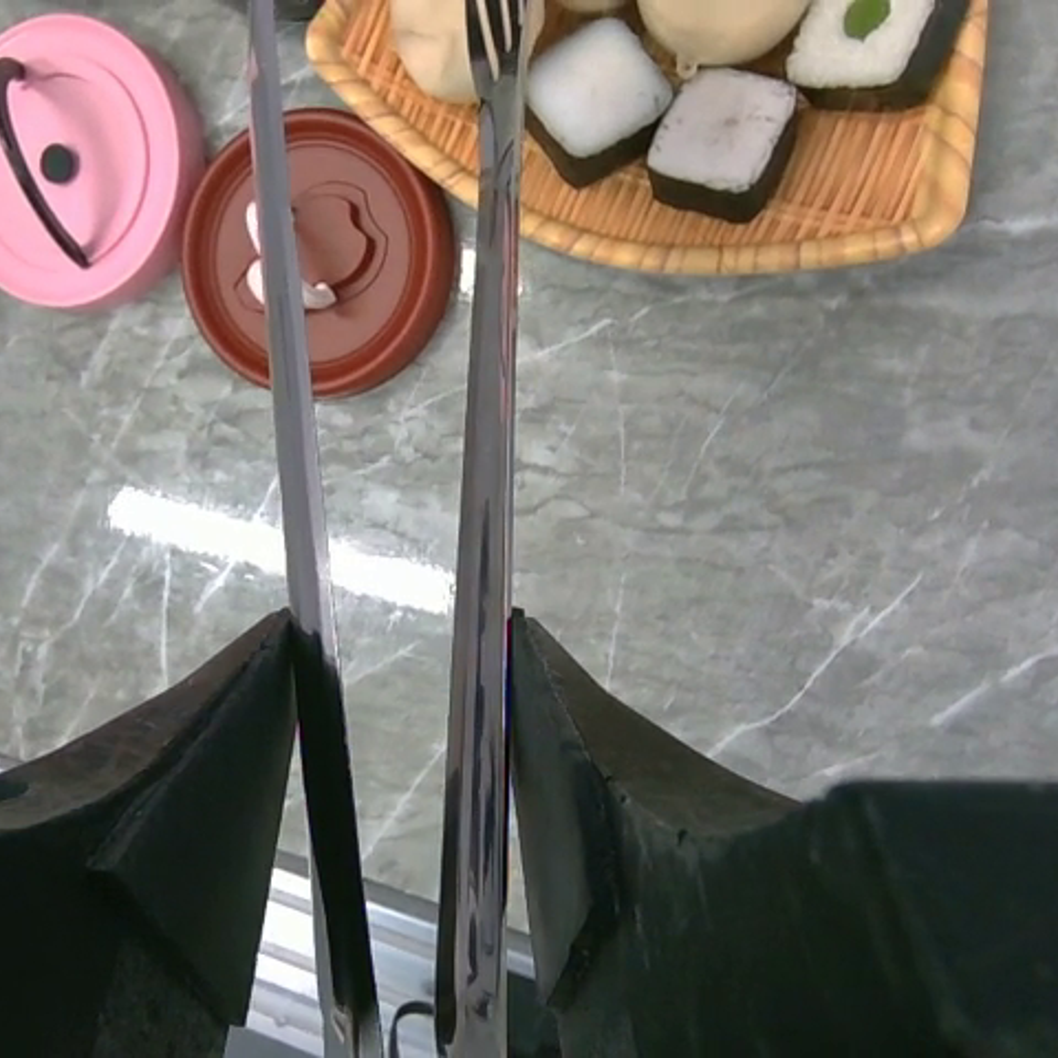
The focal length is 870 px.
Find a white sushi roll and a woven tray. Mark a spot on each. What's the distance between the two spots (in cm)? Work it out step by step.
White sushi roll: pixel (598, 93), depth ≈ 29.6 cm
Woven tray: pixel (878, 181), depth ≈ 28.3 cm
Difference in the image plane ≈ 9.7 cm
Depth difference = 29.6 - 28.3 = 1.3 cm
Distance = sqrt(difference in the image plane^2 + depth difference^2) = sqrt(9.7^2 + 1.3^2) = 9.8 cm
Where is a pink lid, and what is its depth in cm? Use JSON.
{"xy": [69, 221], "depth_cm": 37.8}
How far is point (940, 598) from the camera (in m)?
0.321
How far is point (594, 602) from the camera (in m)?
0.355
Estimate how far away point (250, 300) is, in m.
0.359
